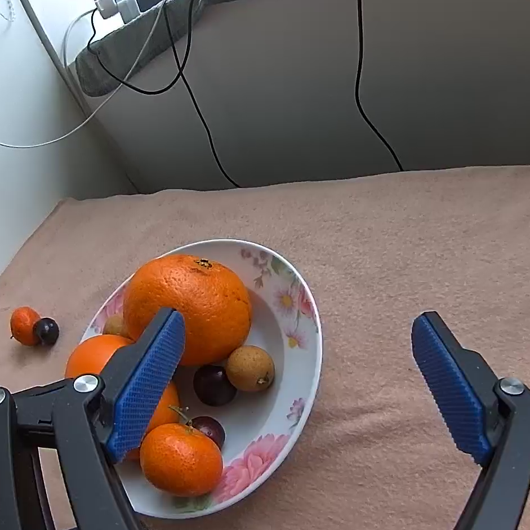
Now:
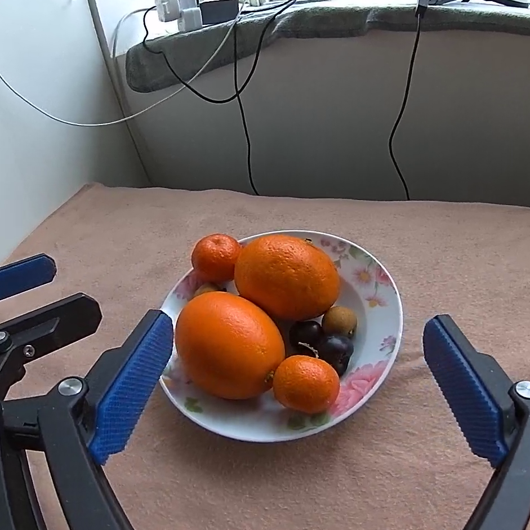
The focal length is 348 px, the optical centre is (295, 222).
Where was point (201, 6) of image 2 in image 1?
out of view
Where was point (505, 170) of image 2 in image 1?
[513, 117]
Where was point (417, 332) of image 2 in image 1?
[363, 375]
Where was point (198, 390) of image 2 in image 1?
hidden
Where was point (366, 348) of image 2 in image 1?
[275, 410]
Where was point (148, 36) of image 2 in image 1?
[95, 37]
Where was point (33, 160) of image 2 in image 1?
[0, 189]
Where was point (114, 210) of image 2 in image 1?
[77, 227]
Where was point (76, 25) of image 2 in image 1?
[20, 46]
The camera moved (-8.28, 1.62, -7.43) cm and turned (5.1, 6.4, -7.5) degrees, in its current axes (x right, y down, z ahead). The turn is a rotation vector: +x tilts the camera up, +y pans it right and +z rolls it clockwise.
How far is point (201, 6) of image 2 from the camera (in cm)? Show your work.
Match in image 1: out of view, so can't triangulate
Depth by eye: about 46.4 cm
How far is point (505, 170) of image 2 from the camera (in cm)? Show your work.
Match in image 1: (513, 117)
Lens distortion: too large to triangulate
Depth by eye: about 42.0 cm
